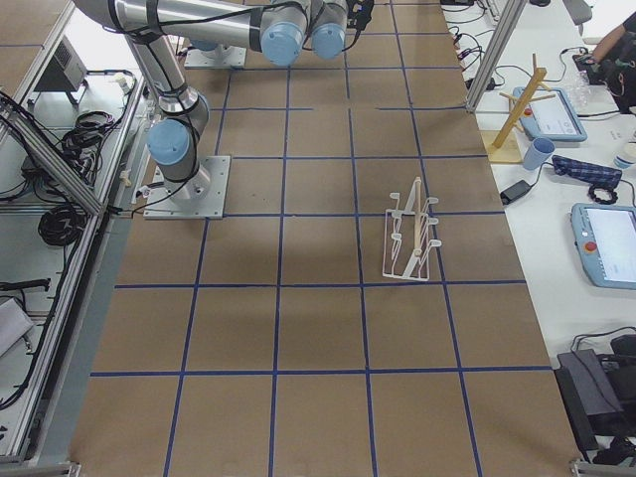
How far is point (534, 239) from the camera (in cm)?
121.6
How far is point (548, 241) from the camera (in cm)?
121.6
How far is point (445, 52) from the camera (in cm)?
159.0
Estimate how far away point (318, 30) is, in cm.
79.6
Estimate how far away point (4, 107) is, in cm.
137.4
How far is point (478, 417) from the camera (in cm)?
88.8
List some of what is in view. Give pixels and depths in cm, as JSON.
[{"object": "wooden mug tree stand", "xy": [504, 146], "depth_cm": 140.0}, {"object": "white paper cup", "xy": [625, 156], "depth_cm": 130.8}, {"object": "white wire cup rack", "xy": [406, 235], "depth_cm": 113.8}, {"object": "black bead bracelet", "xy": [591, 190], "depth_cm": 130.8}, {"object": "black power adapter", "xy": [518, 189], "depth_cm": 129.3}, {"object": "blue cup on desk", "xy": [540, 149], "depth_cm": 130.3}]
